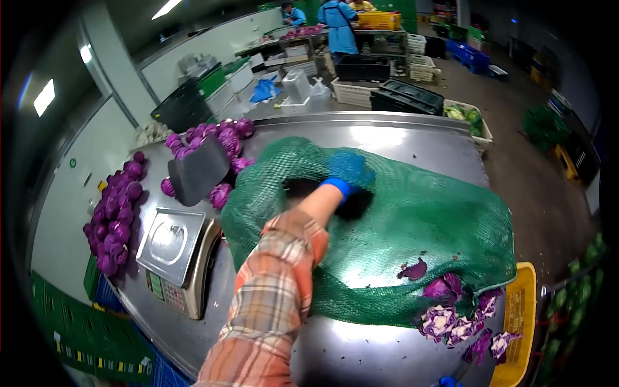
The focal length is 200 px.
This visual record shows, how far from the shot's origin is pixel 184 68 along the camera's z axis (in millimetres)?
1598

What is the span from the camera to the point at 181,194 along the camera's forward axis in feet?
1.938

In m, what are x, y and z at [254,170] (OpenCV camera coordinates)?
(-0.122, -0.048, 0.399)

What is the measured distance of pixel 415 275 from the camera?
0.402m

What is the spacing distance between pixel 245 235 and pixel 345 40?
249.4 cm

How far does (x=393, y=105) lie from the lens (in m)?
1.362

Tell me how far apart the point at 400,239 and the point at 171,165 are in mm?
854

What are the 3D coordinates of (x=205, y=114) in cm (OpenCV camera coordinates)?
(-129.6, -95.6, 200.3)

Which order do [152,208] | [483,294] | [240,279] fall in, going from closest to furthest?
[240,279]
[483,294]
[152,208]

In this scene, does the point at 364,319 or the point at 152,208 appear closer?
the point at 364,319

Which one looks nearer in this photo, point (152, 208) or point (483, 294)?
point (483, 294)

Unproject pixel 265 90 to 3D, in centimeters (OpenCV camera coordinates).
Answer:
(-65.9, -142.9, 243.4)

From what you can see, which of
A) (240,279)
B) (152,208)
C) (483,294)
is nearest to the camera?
(240,279)

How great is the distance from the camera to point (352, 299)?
0.351m

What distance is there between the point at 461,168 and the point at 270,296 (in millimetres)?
677

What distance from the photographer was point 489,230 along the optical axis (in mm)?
352

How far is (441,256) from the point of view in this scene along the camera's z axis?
0.417 metres

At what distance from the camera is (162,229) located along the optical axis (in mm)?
560

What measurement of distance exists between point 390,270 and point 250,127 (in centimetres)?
78.1

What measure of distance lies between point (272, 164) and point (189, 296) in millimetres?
447

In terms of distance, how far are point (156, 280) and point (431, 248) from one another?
0.855m

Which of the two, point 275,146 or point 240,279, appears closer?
point 240,279

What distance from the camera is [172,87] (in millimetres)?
1560
